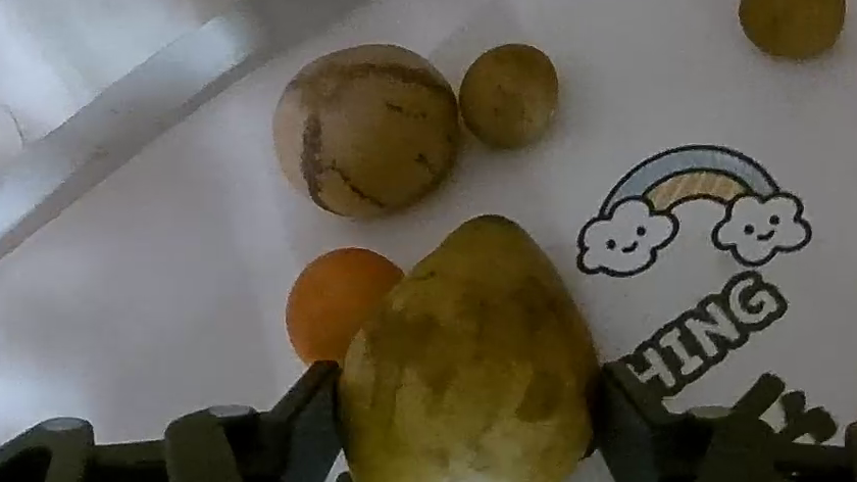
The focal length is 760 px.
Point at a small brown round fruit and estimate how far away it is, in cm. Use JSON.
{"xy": [509, 90], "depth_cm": 20.0}
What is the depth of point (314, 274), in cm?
18.3
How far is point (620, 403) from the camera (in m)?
0.11
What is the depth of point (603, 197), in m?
0.20
